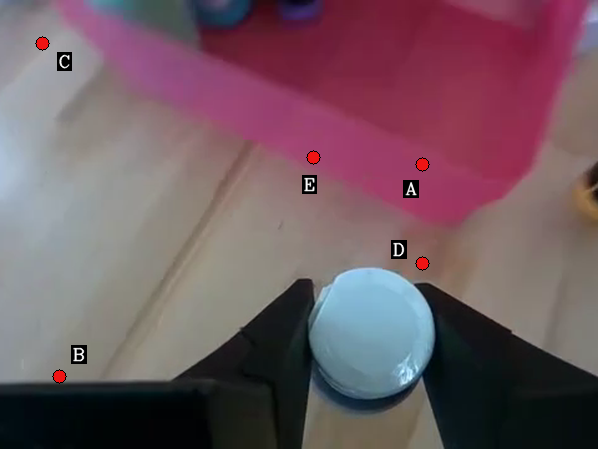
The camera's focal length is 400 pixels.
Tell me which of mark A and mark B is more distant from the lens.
mark B
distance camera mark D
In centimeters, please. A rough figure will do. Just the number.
21
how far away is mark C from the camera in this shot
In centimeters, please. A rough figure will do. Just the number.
28
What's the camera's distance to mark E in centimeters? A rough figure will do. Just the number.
22
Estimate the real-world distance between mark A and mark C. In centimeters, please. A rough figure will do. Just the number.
27
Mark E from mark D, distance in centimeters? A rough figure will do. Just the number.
8
